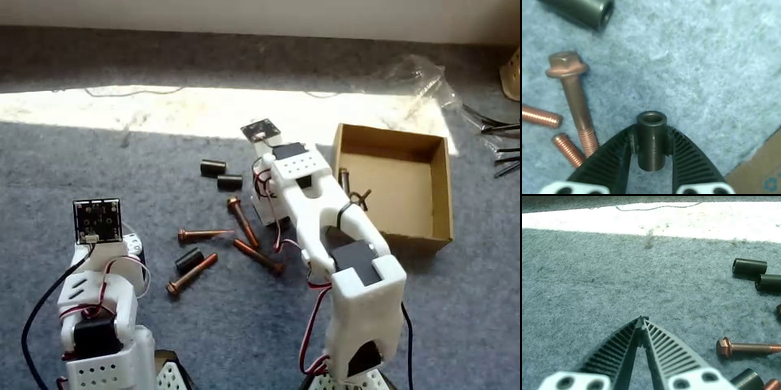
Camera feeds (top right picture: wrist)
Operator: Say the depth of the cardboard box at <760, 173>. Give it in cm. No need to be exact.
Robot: 11cm.
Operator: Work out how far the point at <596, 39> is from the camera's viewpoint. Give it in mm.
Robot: 97mm.
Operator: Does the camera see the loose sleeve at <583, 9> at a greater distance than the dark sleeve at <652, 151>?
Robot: No.
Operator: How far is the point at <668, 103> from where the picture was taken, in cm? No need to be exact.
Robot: 11cm.
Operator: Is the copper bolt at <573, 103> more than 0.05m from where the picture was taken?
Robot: Yes.
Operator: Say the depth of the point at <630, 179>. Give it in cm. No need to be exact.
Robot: 14cm.
